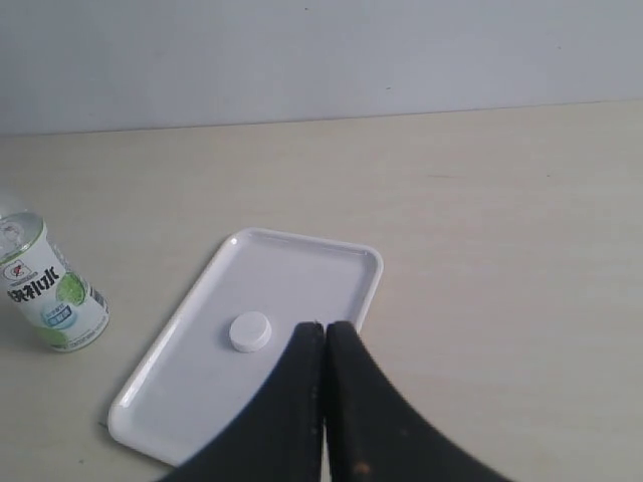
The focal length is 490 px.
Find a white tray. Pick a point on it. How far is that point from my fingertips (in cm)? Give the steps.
Where the fingertips would meet: at (326, 360), depth ≈ 12.0 cm
White tray: at (193, 382), depth ≈ 47.0 cm
Forward = object depth - fingertip depth = 47.0 - 12.0 = 35.0 cm
Right of the fingertips ≈ -12.1 cm
Down from the fingertips ≈ 11.8 cm
Distance = sqrt(forward^2 + right^2 + down^2) = sqrt(35.0^2 + (-12.1)^2 + 11.8^2) = 38.9 cm
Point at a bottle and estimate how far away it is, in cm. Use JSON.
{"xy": [65, 310], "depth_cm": 49.3}
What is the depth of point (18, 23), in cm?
74.0
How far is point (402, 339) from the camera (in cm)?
46.0
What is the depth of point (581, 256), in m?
0.49
